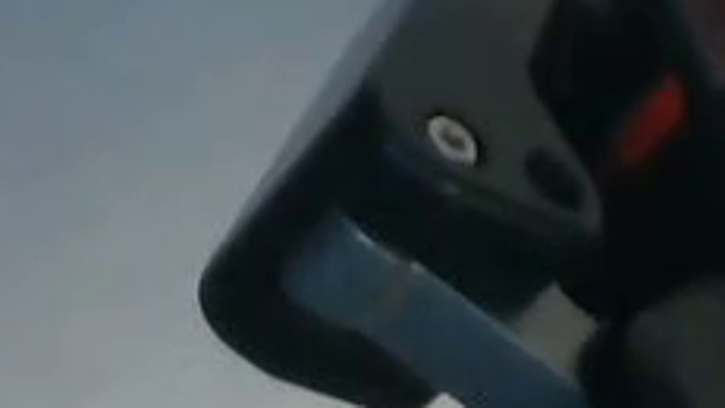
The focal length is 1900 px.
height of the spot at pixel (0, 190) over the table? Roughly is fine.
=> approximately 0 millimetres
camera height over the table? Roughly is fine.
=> approximately 231 millimetres
